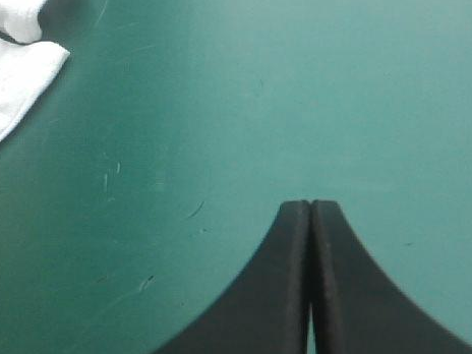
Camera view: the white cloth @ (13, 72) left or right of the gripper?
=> Left
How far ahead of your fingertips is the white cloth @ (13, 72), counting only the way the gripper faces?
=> Roughly 14.1 cm
